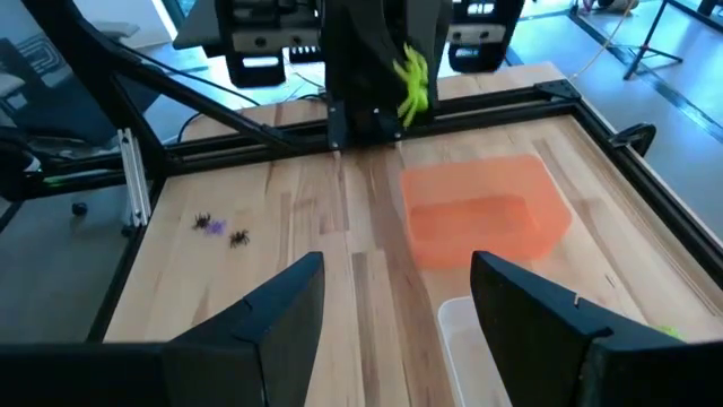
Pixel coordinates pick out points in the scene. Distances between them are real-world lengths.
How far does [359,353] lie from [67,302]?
1.673 metres

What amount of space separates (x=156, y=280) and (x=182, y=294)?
5.1 centimetres

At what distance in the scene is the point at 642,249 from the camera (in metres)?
0.448

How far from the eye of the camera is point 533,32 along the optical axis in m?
2.688

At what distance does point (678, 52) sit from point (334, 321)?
2982mm

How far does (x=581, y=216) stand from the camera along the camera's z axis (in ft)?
1.615

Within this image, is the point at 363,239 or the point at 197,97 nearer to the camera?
the point at 363,239

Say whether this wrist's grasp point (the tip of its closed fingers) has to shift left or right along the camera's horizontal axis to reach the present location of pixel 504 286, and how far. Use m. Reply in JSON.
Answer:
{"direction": "right", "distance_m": 0.021}

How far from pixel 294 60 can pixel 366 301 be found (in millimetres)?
305

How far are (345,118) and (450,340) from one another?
0.411m

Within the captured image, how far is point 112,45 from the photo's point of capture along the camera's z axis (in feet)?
1.607

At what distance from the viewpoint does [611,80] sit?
2195 mm

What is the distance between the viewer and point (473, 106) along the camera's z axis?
26.19 inches

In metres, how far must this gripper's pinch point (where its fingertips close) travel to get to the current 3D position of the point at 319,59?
0.158

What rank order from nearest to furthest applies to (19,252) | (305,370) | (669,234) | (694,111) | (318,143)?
(305,370) → (669,234) → (318,143) → (19,252) → (694,111)

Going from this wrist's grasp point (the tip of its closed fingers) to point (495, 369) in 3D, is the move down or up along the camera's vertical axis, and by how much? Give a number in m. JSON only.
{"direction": "down", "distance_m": 0.152}

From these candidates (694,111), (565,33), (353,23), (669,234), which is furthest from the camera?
(565,33)

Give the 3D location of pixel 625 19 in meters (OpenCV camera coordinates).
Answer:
(1.811, -1.298, 2.558)

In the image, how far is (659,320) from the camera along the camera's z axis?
38.9 cm

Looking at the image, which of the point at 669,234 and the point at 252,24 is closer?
the point at 252,24

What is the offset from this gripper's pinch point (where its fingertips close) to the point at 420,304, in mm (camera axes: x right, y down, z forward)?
(51, 101, 324)

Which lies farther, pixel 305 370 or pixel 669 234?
pixel 669 234

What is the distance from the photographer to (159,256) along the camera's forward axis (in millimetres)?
526

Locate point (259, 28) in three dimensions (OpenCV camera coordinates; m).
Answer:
(-0.061, -0.097, 0.202)

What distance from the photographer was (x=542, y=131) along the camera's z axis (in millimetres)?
618

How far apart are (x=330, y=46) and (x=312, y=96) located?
59.5cm

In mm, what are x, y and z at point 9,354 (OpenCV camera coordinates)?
(-34, 14, 35)
